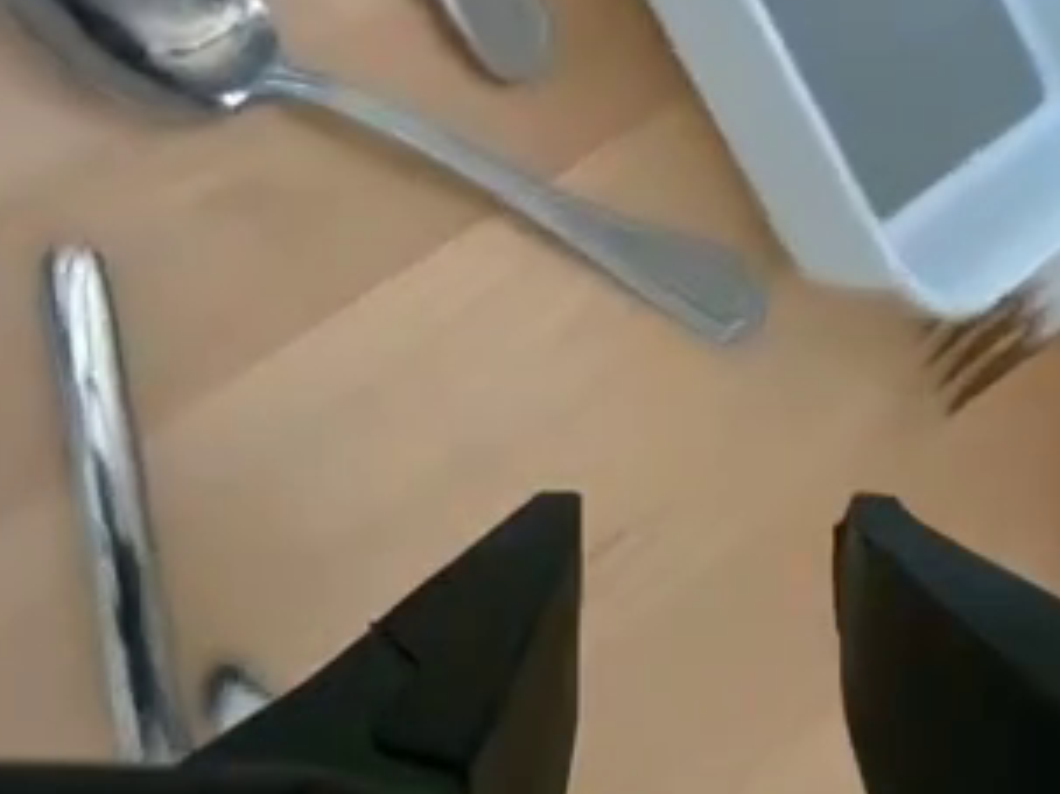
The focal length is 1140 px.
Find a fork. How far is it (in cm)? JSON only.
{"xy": [984, 344], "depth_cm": 29.6}
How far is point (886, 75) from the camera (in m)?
0.287
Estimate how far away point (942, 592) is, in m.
0.080
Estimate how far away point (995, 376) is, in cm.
29.7
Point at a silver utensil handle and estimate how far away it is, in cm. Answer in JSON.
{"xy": [673, 267], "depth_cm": 26.1}
